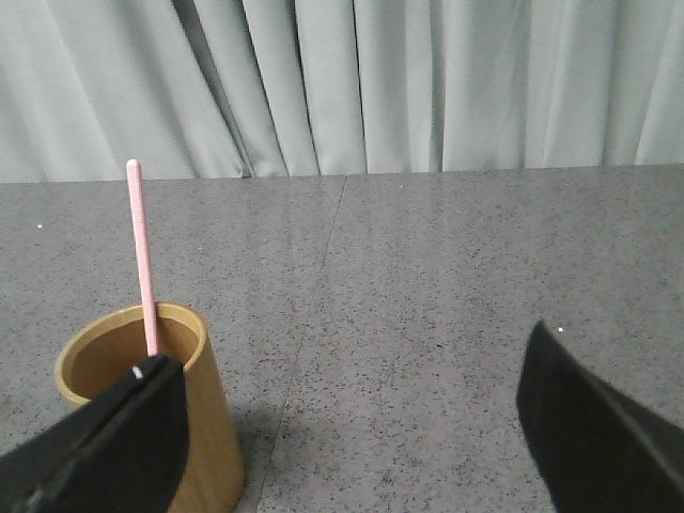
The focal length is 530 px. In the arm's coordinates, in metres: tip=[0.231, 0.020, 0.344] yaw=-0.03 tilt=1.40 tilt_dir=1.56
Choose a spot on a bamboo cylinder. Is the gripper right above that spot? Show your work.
Bamboo cylinder: at (203, 416)
Going straight down, the gripper lands: below the image
Error right in the image ≈ -0.099 m
Error up in the image ≈ 0.124 m
Image right, in the arm's axes = (cos(yaw), sin(yaw)) = (cos(-0.03), sin(-0.03)) = (1.000, -0.030)
Image up, in the arm's axes = (-sin(yaw), cos(yaw)) = (0.030, 1.000)
Move = error right * image right + error up * image up = -0.099 * (1.000, -0.030) + 0.124 * (0.030, 1.000) = (-0.095, 0.127) m
New position = tip + move = (0.231, 0.020) + (-0.095, 0.127) = (0.136, 0.147) m
Length of the move = sqrt((-0.095)^2 + 0.127^2) = 0.159 m
Lined up (within 0.02 m)? 0.159 >= 0.02, so no
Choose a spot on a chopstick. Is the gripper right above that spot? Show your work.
Chopstick: at (139, 254)
Going straight down, the gripper lands: below the image
Error right in the image ≈ -0.133 m
Error up in the image ≈ 0.185 m
Image right, in the arm's axes = (cos(yaw), sin(yaw)) = (cos(-0.03), sin(-0.03)) = (1.000, -0.030)
Image up, in the arm's axes = (-sin(yaw), cos(yaw)) = (0.030, 1.000)
Move = error right * image right + error up * image up = -0.133 * (1.000, -0.030) + 0.185 * (0.030, 1.000) = (-0.127, 0.189) m
New position = tip + move = (0.231, 0.020) + (-0.127, 0.189) = (0.104, 0.209) m
Length of the move = sqrt((-0.127)^2 + 0.189^2) = 0.228 m
Lined up (within 0.02 m)? 0.228 >= 0.02, so no
